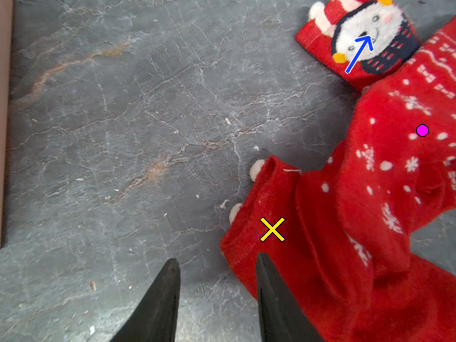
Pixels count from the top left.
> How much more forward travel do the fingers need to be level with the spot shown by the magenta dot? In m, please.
0.059 m
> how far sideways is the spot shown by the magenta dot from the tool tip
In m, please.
0.133 m to the right
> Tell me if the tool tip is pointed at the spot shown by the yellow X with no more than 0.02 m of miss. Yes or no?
No
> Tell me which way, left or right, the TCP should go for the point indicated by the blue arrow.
Right
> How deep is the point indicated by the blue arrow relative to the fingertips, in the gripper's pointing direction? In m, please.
0.122 m
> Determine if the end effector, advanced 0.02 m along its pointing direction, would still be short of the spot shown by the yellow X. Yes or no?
Yes
